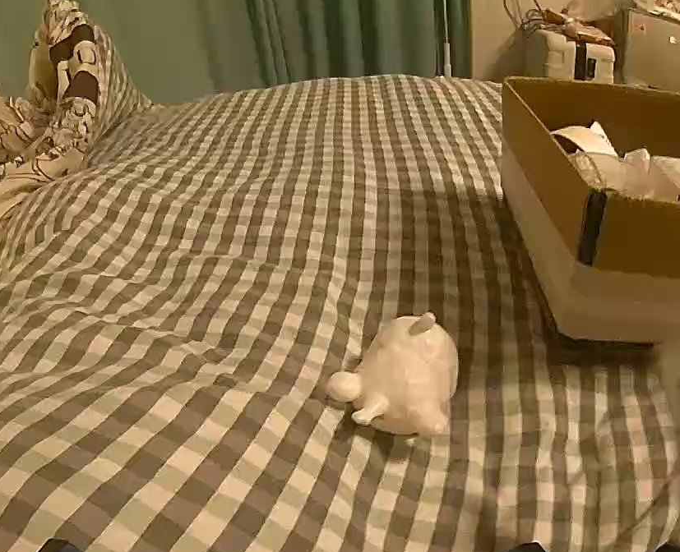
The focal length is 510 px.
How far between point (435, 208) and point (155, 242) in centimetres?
21.0

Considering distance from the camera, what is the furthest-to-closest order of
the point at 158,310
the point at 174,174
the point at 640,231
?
the point at 174,174, the point at 158,310, the point at 640,231

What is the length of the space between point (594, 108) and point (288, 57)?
6.718ft

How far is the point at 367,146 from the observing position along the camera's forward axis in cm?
48.4

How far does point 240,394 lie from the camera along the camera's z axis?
0.193 meters

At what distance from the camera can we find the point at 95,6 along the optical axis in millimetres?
922

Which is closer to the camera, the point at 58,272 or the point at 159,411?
the point at 159,411

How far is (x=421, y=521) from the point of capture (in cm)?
18.8

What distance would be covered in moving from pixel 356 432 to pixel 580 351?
0.483 feet

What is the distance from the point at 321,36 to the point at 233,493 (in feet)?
7.435

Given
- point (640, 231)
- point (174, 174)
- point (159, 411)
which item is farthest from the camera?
point (174, 174)

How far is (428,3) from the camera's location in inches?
77.99

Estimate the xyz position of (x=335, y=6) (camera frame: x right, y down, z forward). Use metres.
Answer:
(0.011, -1.207, 2.010)

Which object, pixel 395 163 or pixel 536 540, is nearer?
pixel 536 540

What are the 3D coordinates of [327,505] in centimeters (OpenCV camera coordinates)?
(-0.4, 8.3, 17.0)

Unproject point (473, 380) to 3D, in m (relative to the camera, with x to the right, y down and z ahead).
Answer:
(0.073, 0.054, 0.265)

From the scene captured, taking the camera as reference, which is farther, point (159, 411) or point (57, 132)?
point (57, 132)

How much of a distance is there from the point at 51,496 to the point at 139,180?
341 millimetres

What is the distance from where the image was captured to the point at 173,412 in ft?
0.557

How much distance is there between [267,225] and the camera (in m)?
0.373

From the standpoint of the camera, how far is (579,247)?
0.227 meters

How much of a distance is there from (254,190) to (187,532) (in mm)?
320

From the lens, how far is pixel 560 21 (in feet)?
5.524
